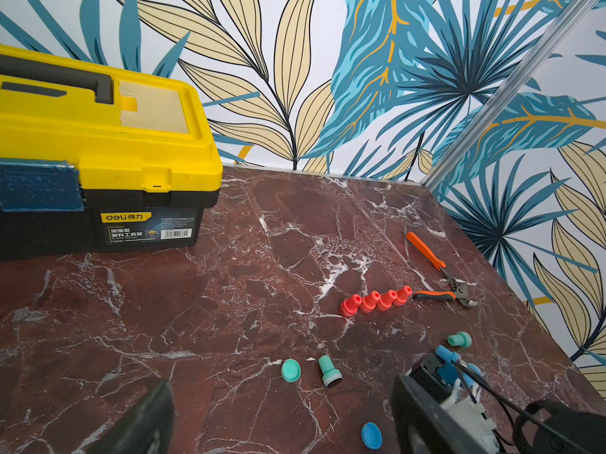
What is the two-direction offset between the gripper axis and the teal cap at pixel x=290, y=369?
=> 0.9 centimetres to the right; 22.6 centimetres down.
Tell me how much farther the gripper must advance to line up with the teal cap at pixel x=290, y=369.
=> 18.5 centimetres.
